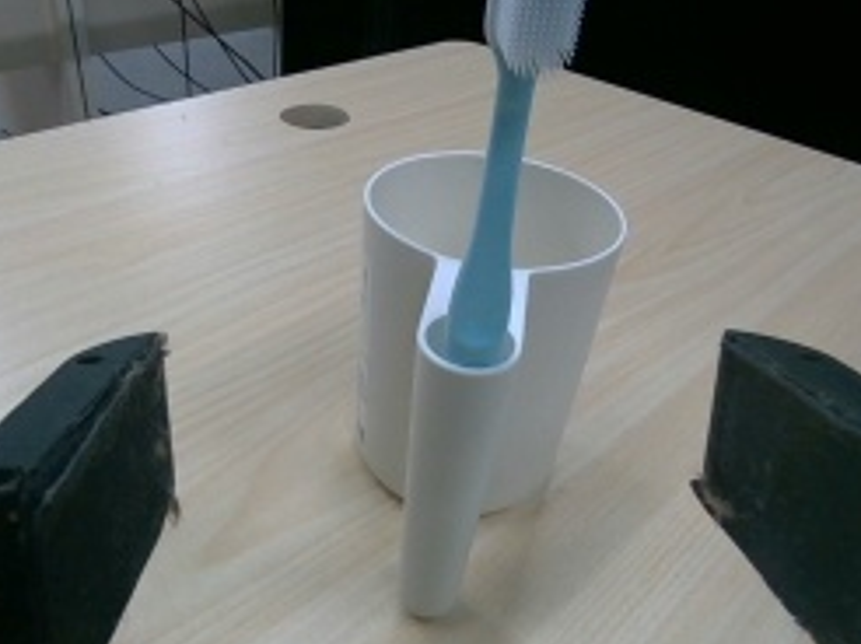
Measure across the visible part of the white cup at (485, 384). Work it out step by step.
Physical size ≈ 6.4 cm
Opposite edges: (362, 380), (575, 387)
Apparent size = √((575 - 362)² + (387 - 380)²) = 213 px
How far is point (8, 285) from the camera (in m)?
0.34
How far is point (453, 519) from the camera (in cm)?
18.4
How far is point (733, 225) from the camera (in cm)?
42.8
